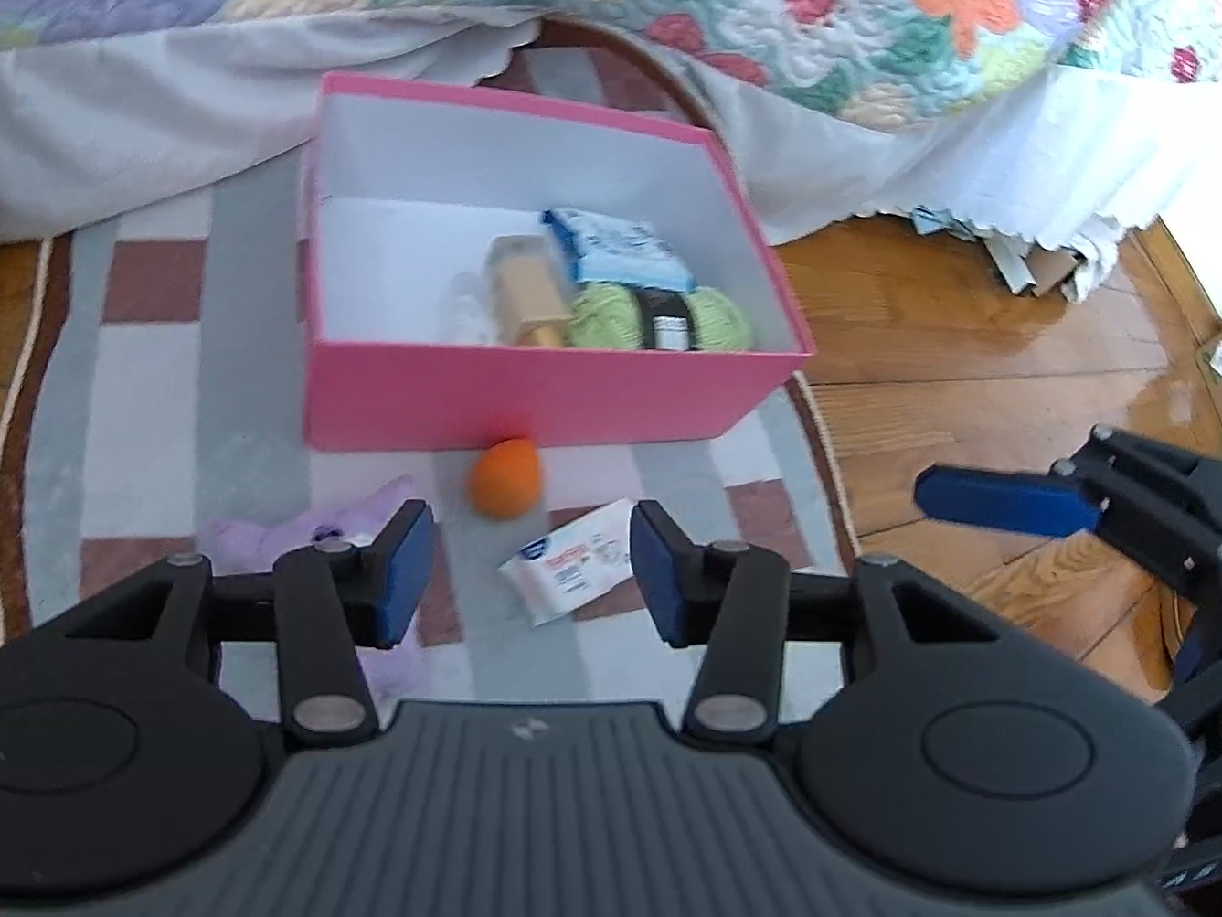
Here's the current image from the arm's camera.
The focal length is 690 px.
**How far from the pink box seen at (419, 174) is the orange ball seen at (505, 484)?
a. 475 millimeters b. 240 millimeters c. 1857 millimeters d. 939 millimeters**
b

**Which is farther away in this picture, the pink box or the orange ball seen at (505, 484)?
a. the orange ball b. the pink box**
b

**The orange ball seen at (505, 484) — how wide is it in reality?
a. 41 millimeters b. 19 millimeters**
a

